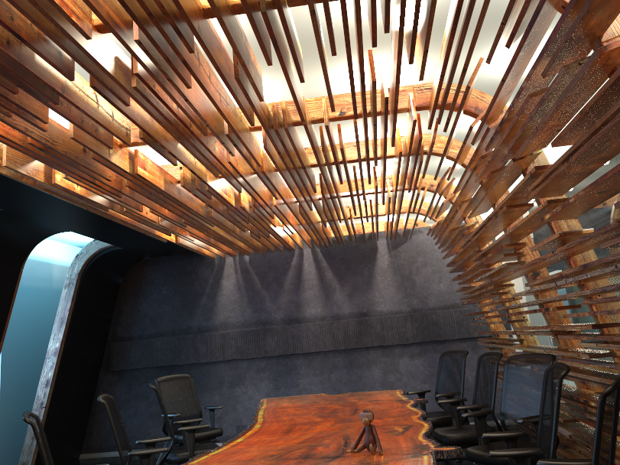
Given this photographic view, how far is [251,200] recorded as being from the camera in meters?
7.08

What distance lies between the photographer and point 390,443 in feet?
14.9

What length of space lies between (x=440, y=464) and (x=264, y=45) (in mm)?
6273

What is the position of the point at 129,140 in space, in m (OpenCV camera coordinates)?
(-1.26, -0.64, 4.61)

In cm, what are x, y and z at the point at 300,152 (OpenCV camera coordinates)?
(-7, -65, 544)

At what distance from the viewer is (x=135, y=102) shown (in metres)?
3.80

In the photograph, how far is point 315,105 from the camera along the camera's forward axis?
16.5 ft

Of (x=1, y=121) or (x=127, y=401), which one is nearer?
(x=1, y=121)

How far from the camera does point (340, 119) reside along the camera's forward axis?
16.6ft

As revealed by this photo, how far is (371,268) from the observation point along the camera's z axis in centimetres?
1114

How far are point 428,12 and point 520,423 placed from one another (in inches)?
129

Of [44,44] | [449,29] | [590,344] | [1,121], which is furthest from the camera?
[590,344]

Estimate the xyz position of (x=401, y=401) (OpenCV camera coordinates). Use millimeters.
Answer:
(928, 1690, 7127)

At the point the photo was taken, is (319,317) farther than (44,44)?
Yes

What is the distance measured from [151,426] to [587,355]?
818 centimetres

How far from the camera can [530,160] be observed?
4541 mm

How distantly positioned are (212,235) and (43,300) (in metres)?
4.03

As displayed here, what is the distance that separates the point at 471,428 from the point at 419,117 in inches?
121

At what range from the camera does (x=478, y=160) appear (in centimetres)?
524

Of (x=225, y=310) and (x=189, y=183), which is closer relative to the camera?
(x=189, y=183)

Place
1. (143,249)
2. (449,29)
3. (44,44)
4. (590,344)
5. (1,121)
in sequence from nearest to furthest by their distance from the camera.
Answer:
(44,44), (449,29), (1,121), (590,344), (143,249)

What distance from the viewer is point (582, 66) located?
2.79 meters

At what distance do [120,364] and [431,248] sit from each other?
5425mm
